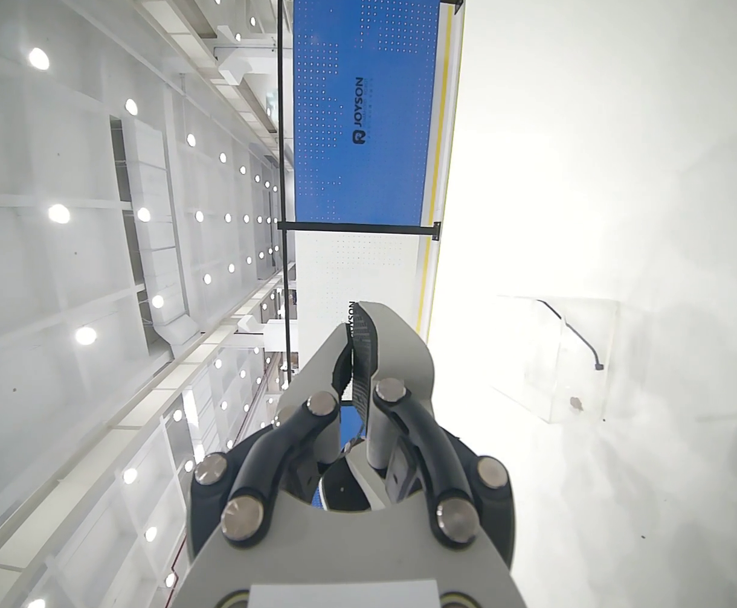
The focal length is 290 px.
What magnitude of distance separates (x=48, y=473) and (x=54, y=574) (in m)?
0.92

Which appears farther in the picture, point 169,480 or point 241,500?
point 169,480

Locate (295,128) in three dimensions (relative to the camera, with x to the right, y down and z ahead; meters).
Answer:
(-0.486, -1.114, 1.857)

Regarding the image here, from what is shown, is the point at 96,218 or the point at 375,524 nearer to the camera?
the point at 375,524

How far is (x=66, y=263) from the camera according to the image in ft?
9.75

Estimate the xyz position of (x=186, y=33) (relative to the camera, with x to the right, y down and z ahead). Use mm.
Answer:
(-3194, -4762, 4686)

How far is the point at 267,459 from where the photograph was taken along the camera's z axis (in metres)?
0.07

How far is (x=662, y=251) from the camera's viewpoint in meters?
0.18

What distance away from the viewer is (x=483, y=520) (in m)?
0.06

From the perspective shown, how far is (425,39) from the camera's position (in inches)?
71.23

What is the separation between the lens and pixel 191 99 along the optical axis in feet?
17.55

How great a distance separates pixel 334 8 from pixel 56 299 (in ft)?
12.33

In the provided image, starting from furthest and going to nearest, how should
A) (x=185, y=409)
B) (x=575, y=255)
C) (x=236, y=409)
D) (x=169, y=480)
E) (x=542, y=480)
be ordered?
1. (x=236, y=409)
2. (x=185, y=409)
3. (x=169, y=480)
4. (x=542, y=480)
5. (x=575, y=255)

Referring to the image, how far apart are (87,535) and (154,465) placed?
1189 mm

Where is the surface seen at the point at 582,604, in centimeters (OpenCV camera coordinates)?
(17.8, 24.8, 21.5)

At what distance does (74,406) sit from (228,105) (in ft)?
22.11

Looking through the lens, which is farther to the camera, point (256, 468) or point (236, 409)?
point (236, 409)

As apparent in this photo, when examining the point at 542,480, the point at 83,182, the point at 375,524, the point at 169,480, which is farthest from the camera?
the point at 169,480

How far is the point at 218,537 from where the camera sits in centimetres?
5.5

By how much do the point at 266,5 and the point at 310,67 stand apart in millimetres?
5836

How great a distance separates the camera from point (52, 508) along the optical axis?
85.12 inches

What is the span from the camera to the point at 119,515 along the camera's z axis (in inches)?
119.73

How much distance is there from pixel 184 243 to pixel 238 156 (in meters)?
3.10
